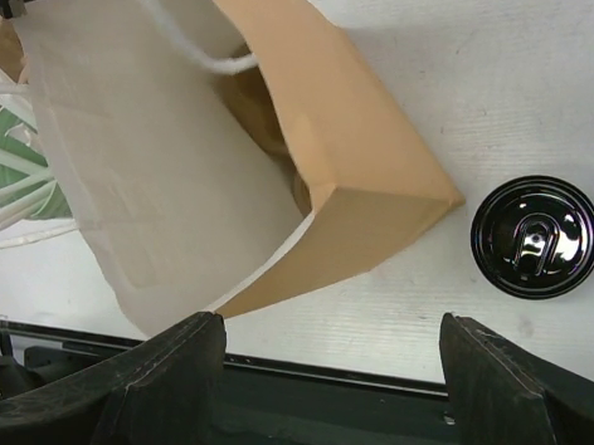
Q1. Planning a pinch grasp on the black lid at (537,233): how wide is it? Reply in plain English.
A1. For the black lid at (537,233), the width is 9.2 centimeters.

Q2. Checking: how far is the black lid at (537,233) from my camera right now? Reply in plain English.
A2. From the lens, the black lid at (537,233) is about 36.0 centimeters away.

